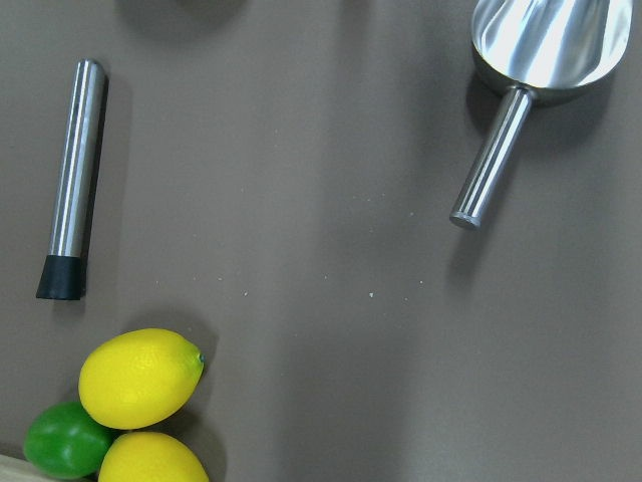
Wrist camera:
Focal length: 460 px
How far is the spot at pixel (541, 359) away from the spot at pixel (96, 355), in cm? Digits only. 30.4
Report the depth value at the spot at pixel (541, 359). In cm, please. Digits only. 31.1
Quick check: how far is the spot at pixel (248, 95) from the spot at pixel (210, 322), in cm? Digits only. 18.6
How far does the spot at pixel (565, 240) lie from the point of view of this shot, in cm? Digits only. 31.7
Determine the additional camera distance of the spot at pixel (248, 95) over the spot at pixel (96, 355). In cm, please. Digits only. 5.9
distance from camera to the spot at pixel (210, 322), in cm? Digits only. 36.3
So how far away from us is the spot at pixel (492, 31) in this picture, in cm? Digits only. 30.3
